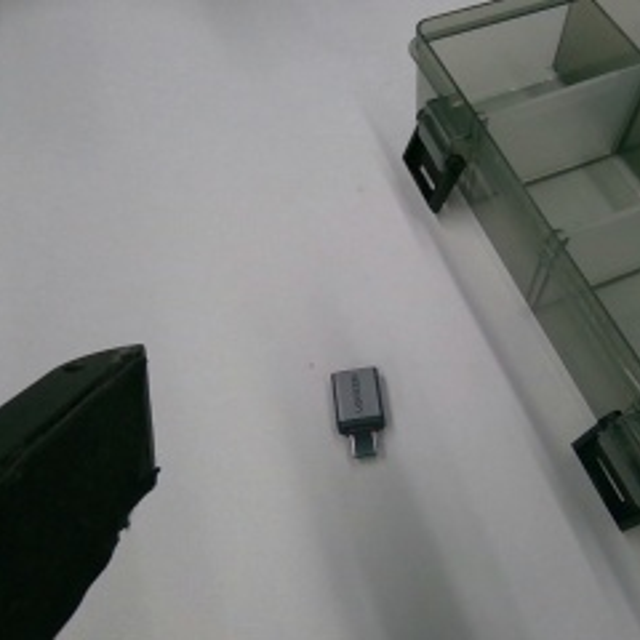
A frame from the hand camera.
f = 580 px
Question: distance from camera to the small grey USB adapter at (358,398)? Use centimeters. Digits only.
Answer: 17.4

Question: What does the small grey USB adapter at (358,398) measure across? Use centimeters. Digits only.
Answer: 1.3

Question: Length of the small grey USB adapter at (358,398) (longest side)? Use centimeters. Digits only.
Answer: 2.6

